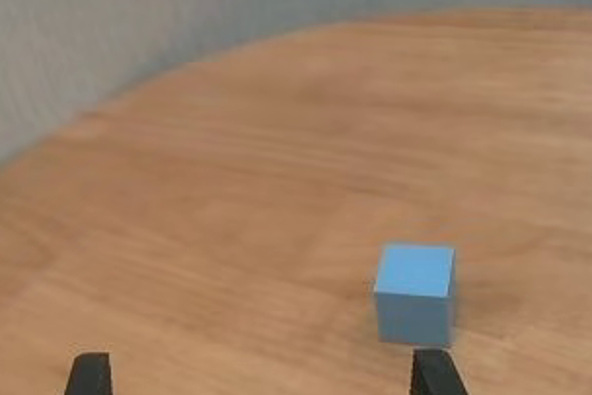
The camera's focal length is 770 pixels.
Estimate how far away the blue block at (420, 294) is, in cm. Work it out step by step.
True size ≈ 3.1 cm
Opposite edges: (374, 294), (454, 294)
Apparent size = 454 - 374 = 80 px
Depth = focal length × true size / apparent size = 770 × 3.1 / 80 = 29.8 cm
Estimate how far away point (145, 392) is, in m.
0.334
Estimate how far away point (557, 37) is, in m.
0.500
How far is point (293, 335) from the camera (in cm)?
34.2
